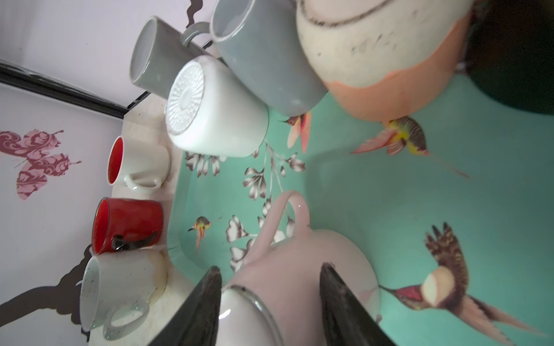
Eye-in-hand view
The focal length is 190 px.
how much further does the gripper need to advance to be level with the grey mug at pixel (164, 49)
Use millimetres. 178 millimetres
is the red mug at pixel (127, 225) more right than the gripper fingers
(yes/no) No
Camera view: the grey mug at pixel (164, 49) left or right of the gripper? Left
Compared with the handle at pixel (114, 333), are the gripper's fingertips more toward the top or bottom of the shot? Top
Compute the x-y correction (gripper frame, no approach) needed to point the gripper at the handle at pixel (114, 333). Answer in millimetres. Left by 197 millimetres, down by 197 millimetres
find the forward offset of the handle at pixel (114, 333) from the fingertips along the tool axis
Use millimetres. 67 millimetres
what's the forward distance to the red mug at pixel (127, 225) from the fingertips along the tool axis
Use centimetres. 18.3 centimetres
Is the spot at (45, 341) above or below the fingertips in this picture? Below
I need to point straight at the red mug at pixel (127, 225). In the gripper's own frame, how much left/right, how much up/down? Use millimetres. Left by 238 millimetres, down by 137 millimetres
